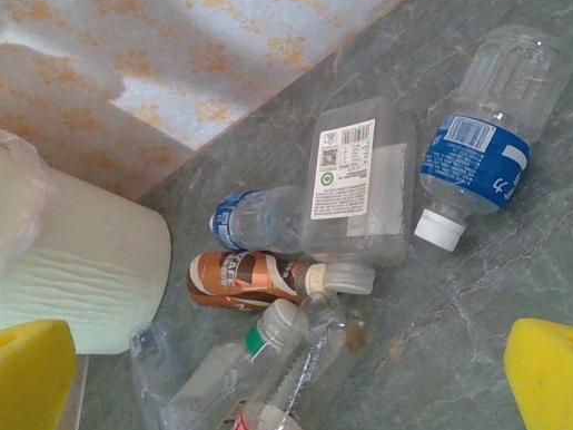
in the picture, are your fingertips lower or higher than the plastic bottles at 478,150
lower
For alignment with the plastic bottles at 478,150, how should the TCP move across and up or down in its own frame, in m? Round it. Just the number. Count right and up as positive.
[0.13, -0.04]
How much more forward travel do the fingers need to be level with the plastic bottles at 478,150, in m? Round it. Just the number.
0.19
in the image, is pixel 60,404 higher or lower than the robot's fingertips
lower
